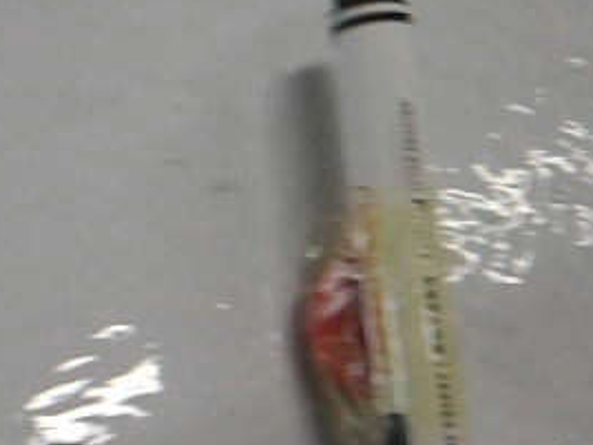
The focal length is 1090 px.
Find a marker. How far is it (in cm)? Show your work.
Pixel: (408, 328)
Opposite edges: (369, 366), (455, 354)
Size in pixels = √((455 - 369)² + (366 - 354)²) = 87 px
Real size ≈ 1.5 cm
Depth = focal length · real size / size in pixels = 1090 · 1.5 / 87 = 18.8 cm
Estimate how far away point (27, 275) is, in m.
0.188
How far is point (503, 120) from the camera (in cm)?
24.4
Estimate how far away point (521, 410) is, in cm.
23.3
